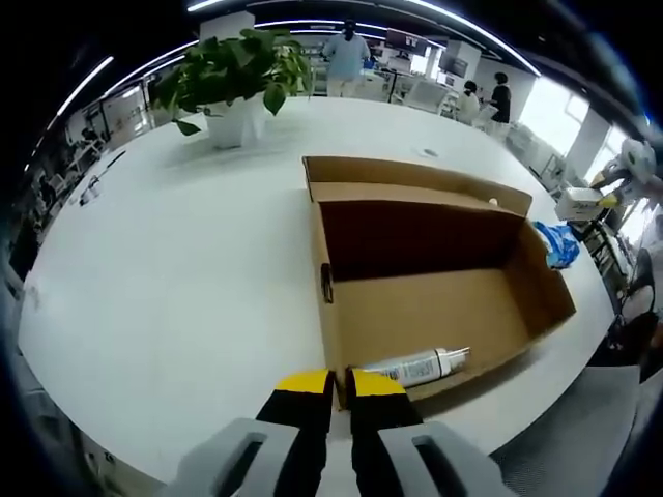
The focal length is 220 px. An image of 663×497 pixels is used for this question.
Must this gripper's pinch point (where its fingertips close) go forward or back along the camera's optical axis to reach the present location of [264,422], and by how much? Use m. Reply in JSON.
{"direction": "back", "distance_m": 0.066}

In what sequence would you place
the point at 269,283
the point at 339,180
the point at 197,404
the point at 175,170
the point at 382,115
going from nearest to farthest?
the point at 197,404
the point at 269,283
the point at 339,180
the point at 175,170
the point at 382,115

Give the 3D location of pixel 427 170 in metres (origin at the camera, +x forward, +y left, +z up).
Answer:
(0.324, -0.145, 0.170)

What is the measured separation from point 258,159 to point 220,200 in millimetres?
135

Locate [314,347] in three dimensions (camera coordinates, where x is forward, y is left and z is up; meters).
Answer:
(0.197, 0.026, -0.073)

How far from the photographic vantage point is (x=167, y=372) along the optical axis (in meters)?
0.16

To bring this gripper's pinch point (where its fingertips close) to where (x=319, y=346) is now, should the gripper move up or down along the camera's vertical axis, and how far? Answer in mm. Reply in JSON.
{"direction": "down", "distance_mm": 22}

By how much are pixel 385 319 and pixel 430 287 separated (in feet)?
0.24

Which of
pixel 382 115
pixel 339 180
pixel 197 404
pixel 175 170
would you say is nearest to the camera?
pixel 197 404

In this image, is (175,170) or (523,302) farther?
(175,170)

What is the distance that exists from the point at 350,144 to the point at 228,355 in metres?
0.47

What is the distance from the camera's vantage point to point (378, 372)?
160 millimetres

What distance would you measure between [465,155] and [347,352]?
0.66 meters

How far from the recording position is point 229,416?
148mm

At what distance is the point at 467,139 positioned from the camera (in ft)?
2.16

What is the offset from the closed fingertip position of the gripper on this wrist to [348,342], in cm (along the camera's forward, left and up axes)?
(7.5, -0.9, -1.8)

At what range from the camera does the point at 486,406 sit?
0.552 ft

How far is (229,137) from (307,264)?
1.279ft

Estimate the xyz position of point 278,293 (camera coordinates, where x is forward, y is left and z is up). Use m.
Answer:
(0.224, 0.068, -0.025)

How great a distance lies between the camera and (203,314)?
0.20 m

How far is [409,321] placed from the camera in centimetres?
21.8

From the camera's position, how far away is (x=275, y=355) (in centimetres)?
18.8

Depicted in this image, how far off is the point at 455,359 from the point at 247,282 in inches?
9.03

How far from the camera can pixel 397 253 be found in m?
0.24

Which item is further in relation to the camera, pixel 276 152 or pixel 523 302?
pixel 276 152

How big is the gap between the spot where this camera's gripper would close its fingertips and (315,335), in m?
0.08

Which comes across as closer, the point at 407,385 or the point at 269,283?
the point at 407,385
